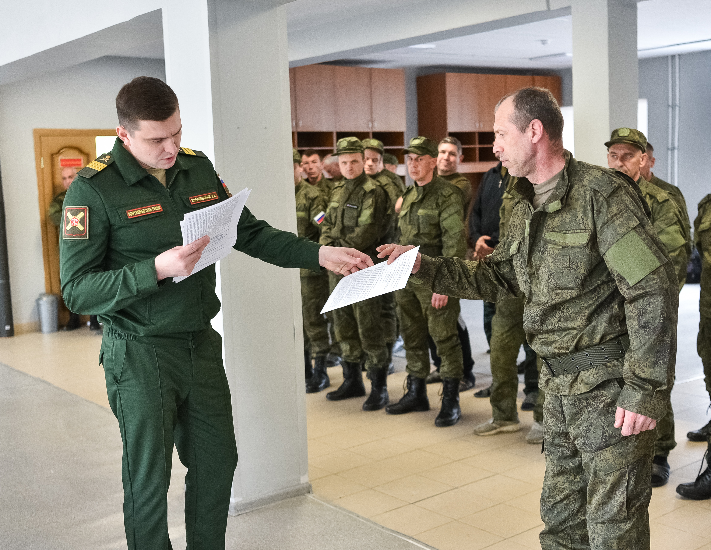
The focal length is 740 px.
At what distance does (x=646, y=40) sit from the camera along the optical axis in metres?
9.56

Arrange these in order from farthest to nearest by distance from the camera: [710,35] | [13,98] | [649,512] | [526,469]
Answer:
[710,35], [13,98], [526,469], [649,512]

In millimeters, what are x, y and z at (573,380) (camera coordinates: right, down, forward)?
(602, 291, 2051)

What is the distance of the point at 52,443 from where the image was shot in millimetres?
4496

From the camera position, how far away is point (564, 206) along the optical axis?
6.73 ft

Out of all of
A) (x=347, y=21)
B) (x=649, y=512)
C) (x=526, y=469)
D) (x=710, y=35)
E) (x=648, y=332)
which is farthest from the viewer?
(x=710, y=35)

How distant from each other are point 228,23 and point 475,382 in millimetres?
3396

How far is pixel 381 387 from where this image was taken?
202 inches

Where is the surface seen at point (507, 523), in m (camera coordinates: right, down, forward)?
(0.65, 1.06, 3.18)

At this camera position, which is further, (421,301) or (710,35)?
(710,35)

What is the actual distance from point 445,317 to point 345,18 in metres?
2.95

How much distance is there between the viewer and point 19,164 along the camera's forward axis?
26.5ft

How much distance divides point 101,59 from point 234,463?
7111 millimetres

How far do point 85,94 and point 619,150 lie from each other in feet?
21.1

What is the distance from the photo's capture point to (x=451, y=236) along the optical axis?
4.56m

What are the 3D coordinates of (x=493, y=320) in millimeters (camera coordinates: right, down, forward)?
(810, 267, 4359)

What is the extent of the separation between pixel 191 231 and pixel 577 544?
142 cm

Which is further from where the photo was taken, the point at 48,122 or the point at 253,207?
the point at 48,122

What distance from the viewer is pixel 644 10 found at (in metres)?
7.43

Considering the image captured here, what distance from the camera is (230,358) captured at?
10.6ft

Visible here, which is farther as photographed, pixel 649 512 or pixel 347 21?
pixel 347 21

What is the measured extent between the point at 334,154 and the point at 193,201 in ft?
11.0

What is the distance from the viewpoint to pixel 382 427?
4637mm
